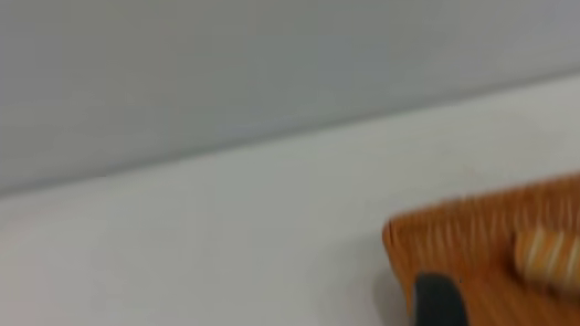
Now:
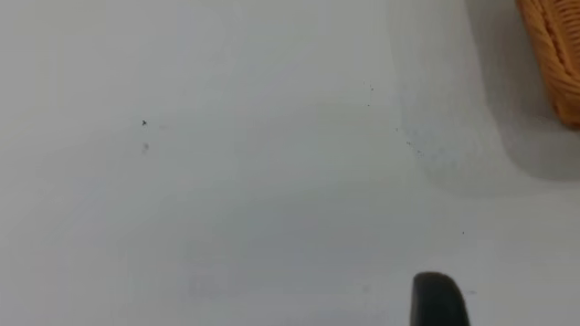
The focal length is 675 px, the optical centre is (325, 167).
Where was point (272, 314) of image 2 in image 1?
out of view
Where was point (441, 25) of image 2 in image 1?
[357, 322]
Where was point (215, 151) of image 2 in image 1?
out of view
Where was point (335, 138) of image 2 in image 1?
out of view
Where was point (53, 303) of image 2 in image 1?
out of view
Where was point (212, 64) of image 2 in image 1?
out of view
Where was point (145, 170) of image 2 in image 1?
out of view
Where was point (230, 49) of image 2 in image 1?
out of view
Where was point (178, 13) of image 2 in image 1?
out of view
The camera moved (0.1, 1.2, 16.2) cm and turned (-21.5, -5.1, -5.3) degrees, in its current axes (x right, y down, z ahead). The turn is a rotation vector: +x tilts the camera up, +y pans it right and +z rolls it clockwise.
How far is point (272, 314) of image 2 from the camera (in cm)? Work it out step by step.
In image 1: out of view, so can't triangulate
Estimated depth ≈ 42.2 cm
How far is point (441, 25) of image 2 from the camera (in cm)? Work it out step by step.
In image 1: (357, 322)
Lens distortion: small
Without the rotation = (357, 322) rotated by (21.5, 5.1, 5.3) degrees = (415, 71)
Parallax in y = 71 - 25 = 46 px
Pixels from centre = 71 - 167 = -96 px
Depth = (focal length * move down - pixels from centre * move ahead) / parallax = (675 * 1.2 - (-96) * 16.2) / 46 = (810 - (-1555.2)) / 46 = 2365.2 / 46 = 51.4 cm
